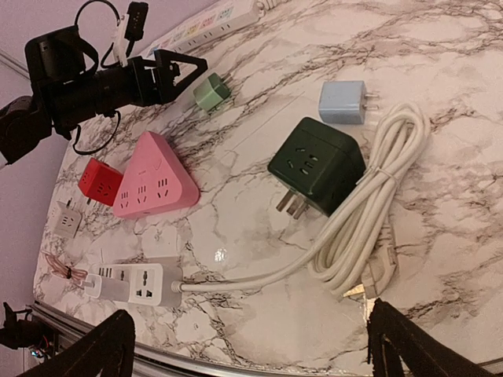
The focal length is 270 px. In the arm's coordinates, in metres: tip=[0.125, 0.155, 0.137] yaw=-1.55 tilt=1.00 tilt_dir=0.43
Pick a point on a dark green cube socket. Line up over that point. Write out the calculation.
Dark green cube socket: pixel (314, 165)
Where the gripper would land: (335, 308)
Gap right in the image: about 0.009 m (as if seen from straight overhead; perspective puts the point's pixel left of the landing spot)
Gap up in the image: about 0.103 m
Image right, in the arm's axes = (cos(yaw), sin(yaw)) = (cos(-1.55), sin(-1.55)) = (0.021, -1.000)
Image up, in the arm's axes = (-sin(yaw), cos(yaw)) = (1.000, 0.021)
Move = gap right * image right + gap up * image up = 0.009 * (0.021, -1.000) + 0.103 * (1.000, 0.021) = (0.103, -0.007) m
New position = tip + move = (0.125, 0.155) + (0.103, -0.007) = (0.228, 0.148) m
Length of the move = sqrt(0.103^2 + (-0.007)^2) = 0.103 m
Lined up before moving (within 0.02 m)? 0.103 >= 0.02, so no
